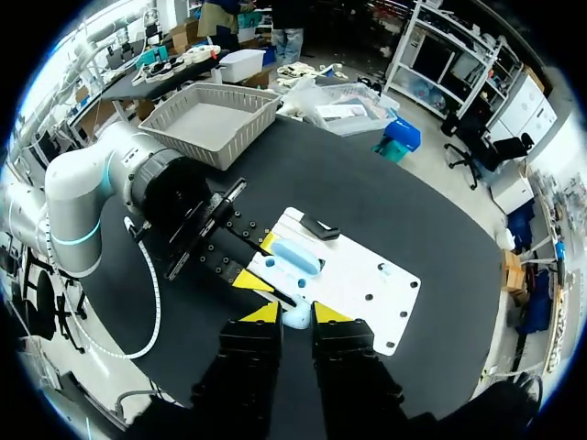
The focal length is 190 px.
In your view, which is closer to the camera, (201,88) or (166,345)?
(166,345)

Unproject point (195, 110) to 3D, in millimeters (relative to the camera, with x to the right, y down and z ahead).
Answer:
(-331, -391, 478)

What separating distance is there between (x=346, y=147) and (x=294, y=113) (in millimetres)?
504

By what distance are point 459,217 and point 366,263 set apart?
351 mm

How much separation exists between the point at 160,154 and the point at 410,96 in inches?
127.78

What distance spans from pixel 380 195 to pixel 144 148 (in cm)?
42.7

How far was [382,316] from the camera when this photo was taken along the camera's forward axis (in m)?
0.286

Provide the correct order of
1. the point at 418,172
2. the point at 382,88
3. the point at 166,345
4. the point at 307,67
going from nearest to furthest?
the point at 166,345
the point at 307,67
the point at 418,172
the point at 382,88

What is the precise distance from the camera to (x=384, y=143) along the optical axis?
1.226m

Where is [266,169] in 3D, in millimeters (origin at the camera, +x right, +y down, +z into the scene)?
(-66, -131, 394)

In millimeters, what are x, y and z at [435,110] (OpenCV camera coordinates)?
(2036, -1774, 1897)

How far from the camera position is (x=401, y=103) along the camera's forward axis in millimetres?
2056

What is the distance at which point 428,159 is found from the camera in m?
1.603

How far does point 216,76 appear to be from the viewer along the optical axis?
98.1 centimetres

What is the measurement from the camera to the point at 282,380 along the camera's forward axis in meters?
0.243

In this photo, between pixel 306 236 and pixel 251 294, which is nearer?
pixel 251 294

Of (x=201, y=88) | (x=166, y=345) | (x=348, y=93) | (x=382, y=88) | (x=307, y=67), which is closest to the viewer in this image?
(x=166, y=345)

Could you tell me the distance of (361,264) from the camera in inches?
12.61

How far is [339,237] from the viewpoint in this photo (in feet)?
1.103

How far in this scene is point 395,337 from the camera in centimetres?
27.1

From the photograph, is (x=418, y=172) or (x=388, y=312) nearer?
(x=388, y=312)

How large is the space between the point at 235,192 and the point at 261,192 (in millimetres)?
166

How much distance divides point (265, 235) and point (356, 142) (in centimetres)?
67.8
